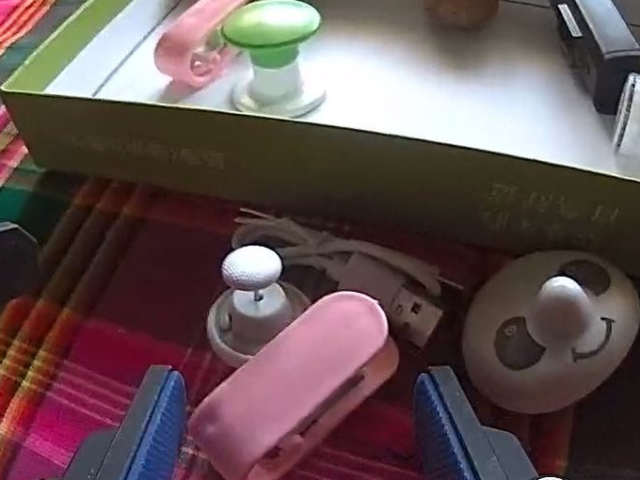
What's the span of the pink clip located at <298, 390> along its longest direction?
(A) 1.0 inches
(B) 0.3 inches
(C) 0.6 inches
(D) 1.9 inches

D

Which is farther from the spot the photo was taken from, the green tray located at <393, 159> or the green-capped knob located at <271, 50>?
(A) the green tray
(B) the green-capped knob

B

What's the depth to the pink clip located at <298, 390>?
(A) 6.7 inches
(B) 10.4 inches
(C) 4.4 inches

C

